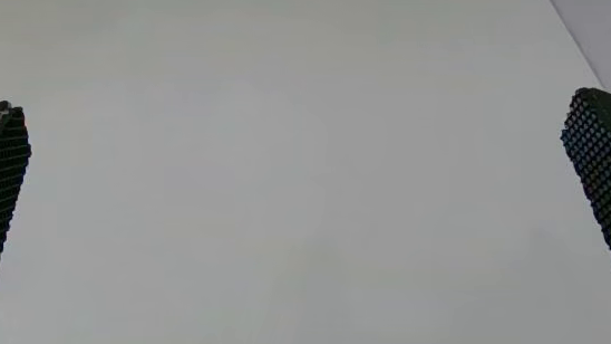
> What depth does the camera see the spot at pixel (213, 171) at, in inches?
15.6 inches.
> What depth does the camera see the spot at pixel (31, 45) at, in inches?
18.6 inches.
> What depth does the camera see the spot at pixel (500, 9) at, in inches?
22.6 inches.
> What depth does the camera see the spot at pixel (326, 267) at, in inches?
14.0 inches.
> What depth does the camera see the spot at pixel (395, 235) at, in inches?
14.9 inches.
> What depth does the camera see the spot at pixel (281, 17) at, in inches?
20.9 inches.
